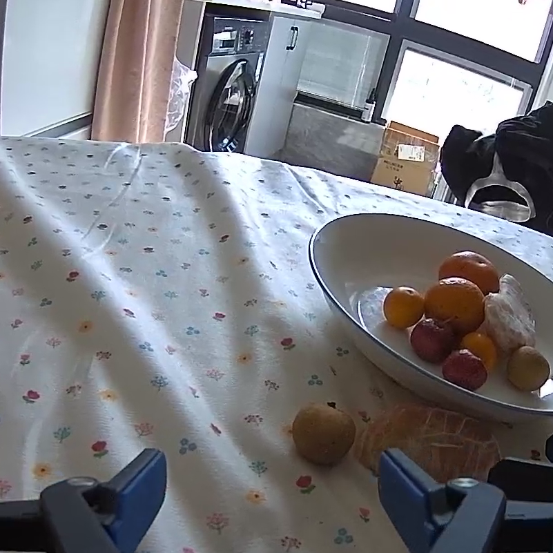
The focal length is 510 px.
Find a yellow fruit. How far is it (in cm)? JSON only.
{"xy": [404, 304], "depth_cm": 30.2}
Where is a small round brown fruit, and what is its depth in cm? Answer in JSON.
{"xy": [527, 369], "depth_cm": 27.6}
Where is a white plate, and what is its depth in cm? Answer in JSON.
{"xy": [370, 254], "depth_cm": 35.0}
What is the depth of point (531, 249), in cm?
51.4
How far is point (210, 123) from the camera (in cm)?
171.5
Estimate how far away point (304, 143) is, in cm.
283.2
